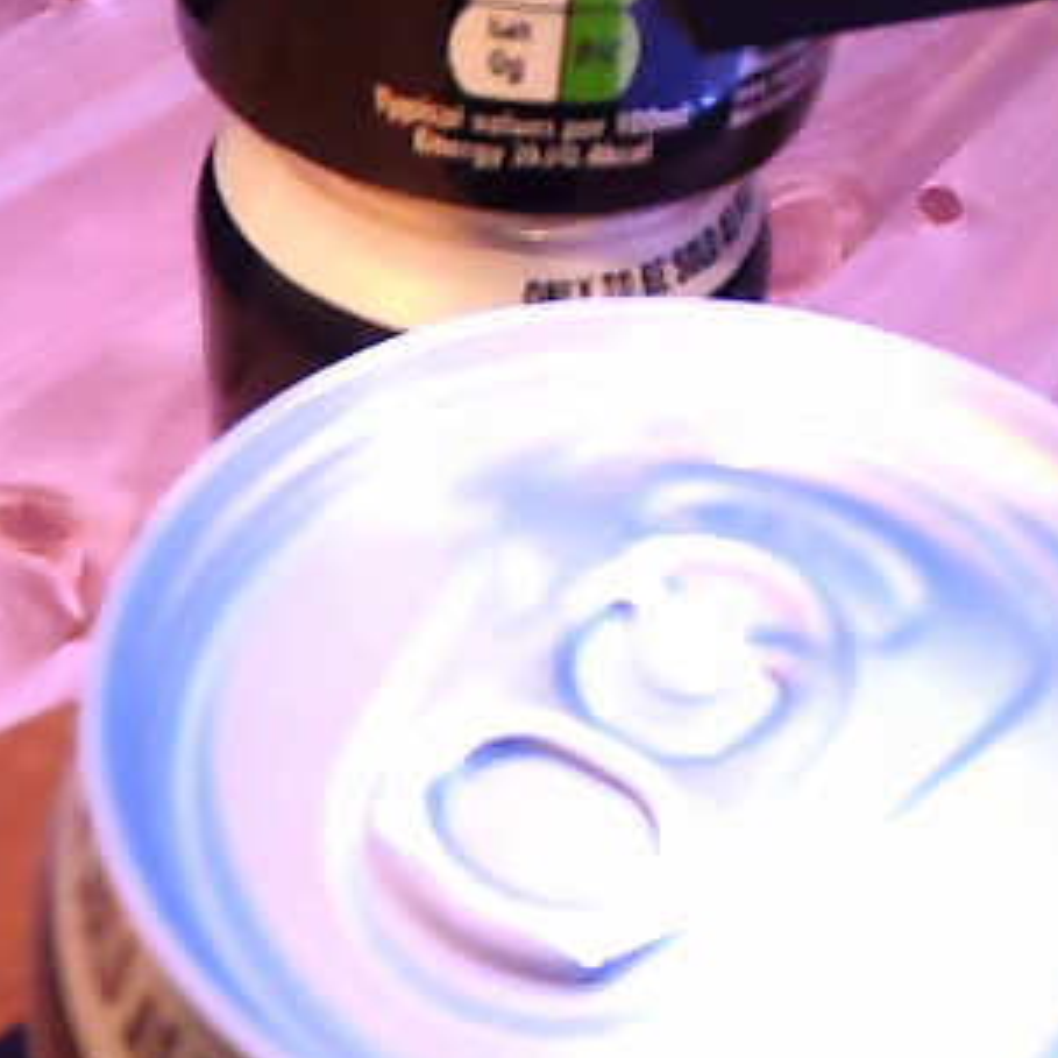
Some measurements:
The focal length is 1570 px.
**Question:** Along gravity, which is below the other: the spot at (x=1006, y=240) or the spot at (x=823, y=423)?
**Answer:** the spot at (x=1006, y=240)

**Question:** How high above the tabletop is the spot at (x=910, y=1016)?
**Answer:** approximately 138 mm

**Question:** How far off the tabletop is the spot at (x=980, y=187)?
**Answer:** approximately 0 mm

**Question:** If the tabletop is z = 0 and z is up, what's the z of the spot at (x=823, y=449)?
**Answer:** approximately 144 mm

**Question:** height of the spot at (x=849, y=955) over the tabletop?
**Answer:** approximately 137 mm

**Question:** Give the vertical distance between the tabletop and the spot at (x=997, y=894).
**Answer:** approximately 138 mm

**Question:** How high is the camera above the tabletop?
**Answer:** approximately 205 mm

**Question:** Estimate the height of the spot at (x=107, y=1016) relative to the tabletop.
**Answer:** approximately 134 mm

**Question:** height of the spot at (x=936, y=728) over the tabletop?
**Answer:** approximately 139 mm

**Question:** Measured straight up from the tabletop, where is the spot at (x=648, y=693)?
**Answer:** approximately 136 mm

